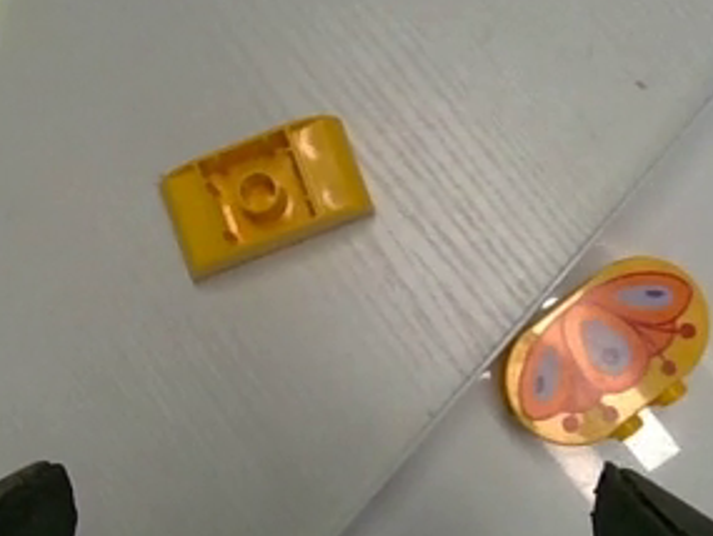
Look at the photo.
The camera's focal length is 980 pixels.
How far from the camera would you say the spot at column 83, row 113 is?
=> approximately 33.4 cm
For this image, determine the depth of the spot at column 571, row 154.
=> approximately 32.0 cm
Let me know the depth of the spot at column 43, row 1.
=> approximately 34.0 cm
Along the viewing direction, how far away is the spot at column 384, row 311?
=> approximately 31.8 cm
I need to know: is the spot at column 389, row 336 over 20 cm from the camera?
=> yep
